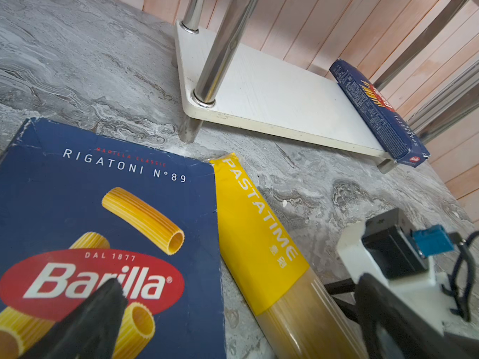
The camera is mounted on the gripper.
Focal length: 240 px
The planar move that aligns the end effector with the yellow bag located at [300, 318] is 0.055 m right and 0.123 m down.
Horizontally, the spaghetti box located at [397, 139] is offset from the gripper to the right.
From where the picture was taken, the yellow bag located at [300, 318] is about 0.205 m away.
The remaining forward travel before the fingers are even with the spaghetti box located at [397, 139] is 0.324 m.
